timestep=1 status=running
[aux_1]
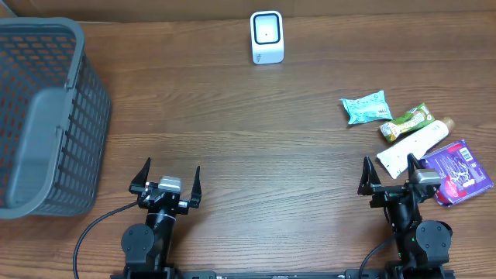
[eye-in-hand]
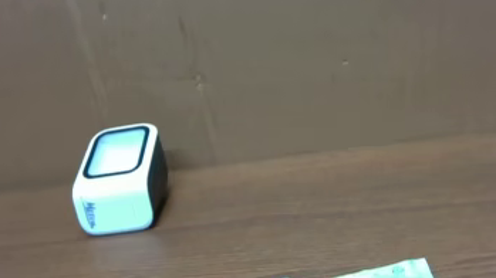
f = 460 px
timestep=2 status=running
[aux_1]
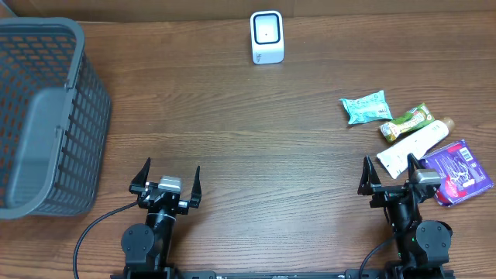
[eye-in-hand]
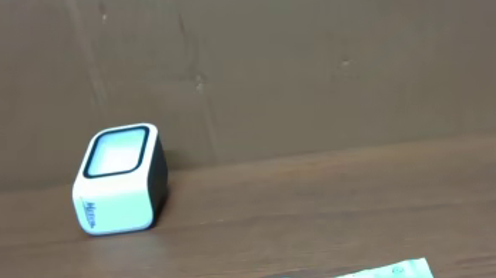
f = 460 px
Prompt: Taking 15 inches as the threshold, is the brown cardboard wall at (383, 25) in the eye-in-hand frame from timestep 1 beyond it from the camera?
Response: yep

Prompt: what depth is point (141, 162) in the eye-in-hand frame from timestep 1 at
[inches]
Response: 21.2

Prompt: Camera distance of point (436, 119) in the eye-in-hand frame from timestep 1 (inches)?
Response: 23.8

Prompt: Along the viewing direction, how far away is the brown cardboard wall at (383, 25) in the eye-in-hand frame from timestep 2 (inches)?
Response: 22.5

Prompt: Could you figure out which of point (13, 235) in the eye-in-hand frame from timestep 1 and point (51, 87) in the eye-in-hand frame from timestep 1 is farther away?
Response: point (51, 87) in the eye-in-hand frame from timestep 1

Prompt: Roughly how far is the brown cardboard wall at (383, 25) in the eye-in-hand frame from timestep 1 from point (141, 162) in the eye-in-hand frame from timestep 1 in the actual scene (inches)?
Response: 13.2

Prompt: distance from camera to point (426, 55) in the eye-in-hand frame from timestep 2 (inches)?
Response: 22.8

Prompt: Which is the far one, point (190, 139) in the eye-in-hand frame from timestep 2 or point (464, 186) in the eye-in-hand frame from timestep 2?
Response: point (190, 139) in the eye-in-hand frame from timestep 2

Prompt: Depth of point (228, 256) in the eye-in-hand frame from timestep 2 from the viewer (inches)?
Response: 17.5

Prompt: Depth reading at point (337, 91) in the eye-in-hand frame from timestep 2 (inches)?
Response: 24.0

